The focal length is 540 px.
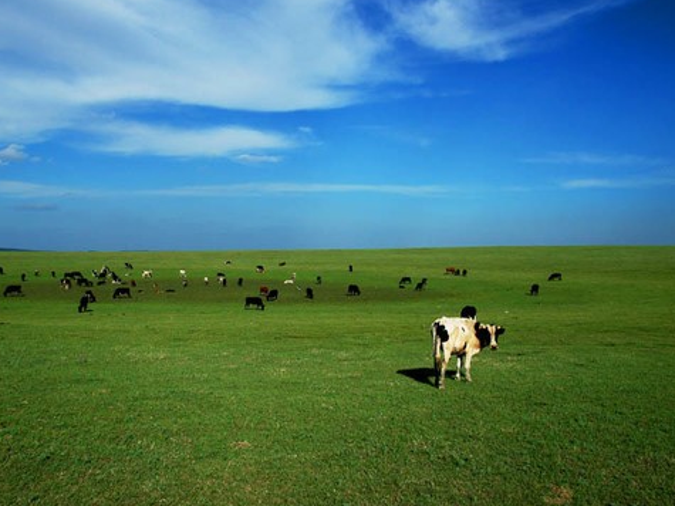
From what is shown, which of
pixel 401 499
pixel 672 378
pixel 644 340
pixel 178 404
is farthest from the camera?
pixel 644 340

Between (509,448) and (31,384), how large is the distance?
13040 mm

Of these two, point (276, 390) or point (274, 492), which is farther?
point (276, 390)

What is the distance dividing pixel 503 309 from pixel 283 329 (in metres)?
18.7

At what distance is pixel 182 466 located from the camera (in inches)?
396

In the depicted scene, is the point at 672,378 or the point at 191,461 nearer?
the point at 191,461

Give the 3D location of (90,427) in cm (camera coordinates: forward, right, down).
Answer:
(1188, -554, 390)

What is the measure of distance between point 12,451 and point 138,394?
14.1 feet

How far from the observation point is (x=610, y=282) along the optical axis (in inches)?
2309

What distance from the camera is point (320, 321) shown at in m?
32.6

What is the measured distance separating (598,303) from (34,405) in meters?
40.7

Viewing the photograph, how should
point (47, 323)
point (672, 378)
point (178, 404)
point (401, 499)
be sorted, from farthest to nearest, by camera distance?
point (47, 323) > point (672, 378) > point (178, 404) > point (401, 499)

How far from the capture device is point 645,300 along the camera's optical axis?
43.1m

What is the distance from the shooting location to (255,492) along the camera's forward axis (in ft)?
30.3

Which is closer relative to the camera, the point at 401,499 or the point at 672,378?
the point at 401,499

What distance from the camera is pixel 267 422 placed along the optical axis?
12443 millimetres

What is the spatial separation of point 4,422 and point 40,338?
1375 centimetres

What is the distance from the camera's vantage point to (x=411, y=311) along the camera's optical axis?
38.5 m

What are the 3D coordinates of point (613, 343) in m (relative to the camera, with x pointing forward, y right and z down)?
(24.69, 12.24, 4.02)

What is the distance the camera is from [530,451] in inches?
435

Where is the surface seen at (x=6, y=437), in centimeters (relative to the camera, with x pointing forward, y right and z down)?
(1106, -695, 386)

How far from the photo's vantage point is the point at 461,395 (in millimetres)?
14968

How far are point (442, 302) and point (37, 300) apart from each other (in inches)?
1359
